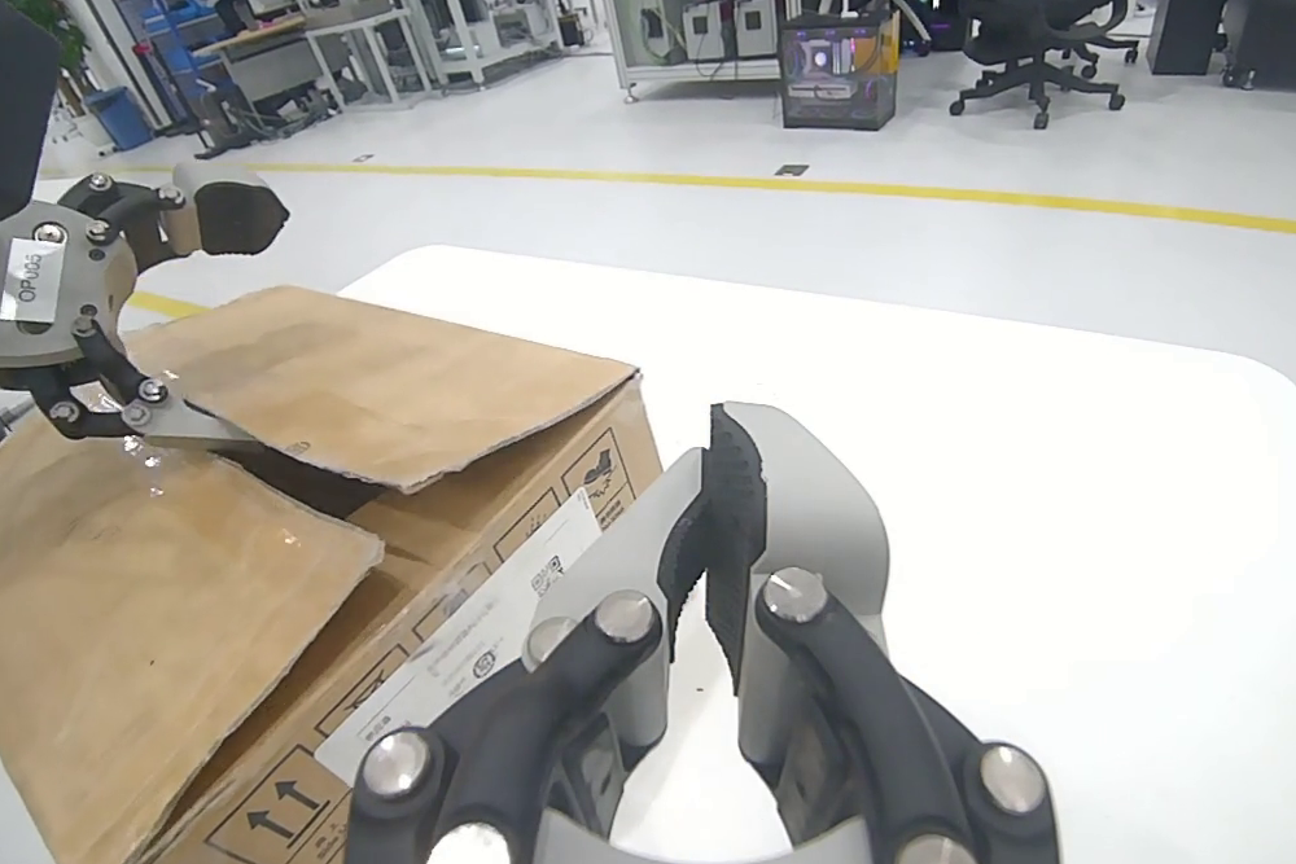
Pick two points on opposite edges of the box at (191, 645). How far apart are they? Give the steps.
Real size ≈ 26.6 cm
Edge pixels: (57, 861), (399, 312)
Size in the image = √((399 − 57)² + (861 − 312)²) = 647 px
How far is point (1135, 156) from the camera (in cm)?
218.8
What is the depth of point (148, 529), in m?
0.240
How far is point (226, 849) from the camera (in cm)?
17.3
